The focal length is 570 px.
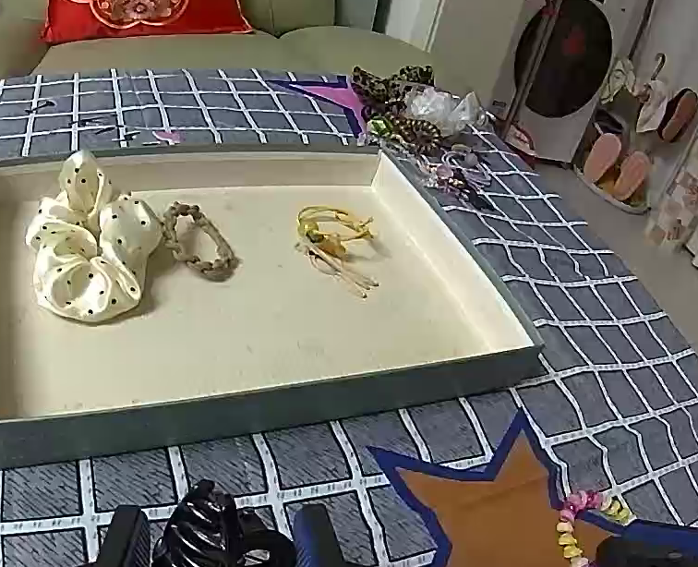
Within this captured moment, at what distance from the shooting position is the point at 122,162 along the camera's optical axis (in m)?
0.352

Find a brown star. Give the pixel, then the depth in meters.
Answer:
(498, 538), 0.243 meters

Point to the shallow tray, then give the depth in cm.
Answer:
(253,423), 24.0 cm

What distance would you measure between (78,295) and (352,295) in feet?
0.513

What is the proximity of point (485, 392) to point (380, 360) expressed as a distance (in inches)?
2.55

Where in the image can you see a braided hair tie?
(202,243)

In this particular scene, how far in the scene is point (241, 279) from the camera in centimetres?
32.2

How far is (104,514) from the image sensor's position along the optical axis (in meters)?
0.195

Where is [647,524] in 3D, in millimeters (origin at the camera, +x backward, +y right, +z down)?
(-258, 168, 117)

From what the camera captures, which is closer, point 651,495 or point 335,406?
point 335,406

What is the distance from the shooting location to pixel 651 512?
0.282m

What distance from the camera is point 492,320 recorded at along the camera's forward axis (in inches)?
13.51

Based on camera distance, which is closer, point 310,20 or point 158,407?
point 158,407

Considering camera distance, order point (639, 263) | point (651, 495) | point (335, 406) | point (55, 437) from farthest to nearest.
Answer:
1. point (639, 263)
2. point (651, 495)
3. point (335, 406)
4. point (55, 437)

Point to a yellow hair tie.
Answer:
(336, 238)

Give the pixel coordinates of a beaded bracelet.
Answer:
(568, 536)

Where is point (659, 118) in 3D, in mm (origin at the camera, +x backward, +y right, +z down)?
(-1962, 1255, -683)

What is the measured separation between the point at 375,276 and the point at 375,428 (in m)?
0.117

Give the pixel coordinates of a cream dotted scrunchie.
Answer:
[91,252]

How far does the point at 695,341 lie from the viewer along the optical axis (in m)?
1.642

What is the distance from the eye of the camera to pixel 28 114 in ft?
1.425

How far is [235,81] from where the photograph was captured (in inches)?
22.62

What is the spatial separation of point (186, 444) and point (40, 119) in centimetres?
35.3
